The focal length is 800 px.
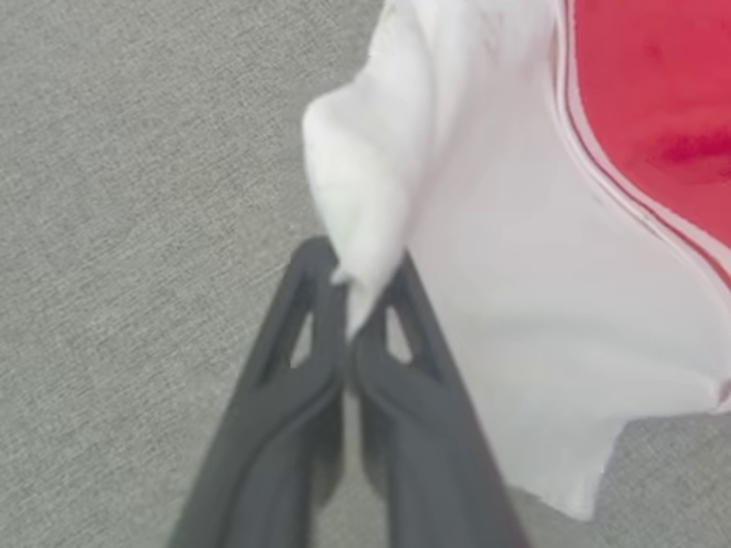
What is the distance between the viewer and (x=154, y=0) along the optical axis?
0.325 meters

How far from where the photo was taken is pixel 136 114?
0.302 metres

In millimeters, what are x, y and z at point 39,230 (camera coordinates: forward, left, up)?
(290, 117, 16)

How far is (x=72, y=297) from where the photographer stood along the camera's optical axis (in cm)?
27.9

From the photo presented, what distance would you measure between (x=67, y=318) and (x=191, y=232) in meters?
0.050

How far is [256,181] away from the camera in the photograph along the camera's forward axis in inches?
11.14

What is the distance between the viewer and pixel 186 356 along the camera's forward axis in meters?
0.265

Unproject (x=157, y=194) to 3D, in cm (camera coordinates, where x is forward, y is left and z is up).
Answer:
(28.8, 7.5, 2.9)

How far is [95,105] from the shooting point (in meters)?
0.307

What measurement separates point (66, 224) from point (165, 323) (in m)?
0.057

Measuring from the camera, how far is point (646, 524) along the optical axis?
9.22 inches

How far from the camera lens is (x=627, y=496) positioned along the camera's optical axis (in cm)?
23.7

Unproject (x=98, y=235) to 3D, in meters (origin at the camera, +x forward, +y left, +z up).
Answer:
(0.286, 0.094, 0.014)

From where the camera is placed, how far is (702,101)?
0.832 feet

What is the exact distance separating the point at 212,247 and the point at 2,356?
0.260 feet
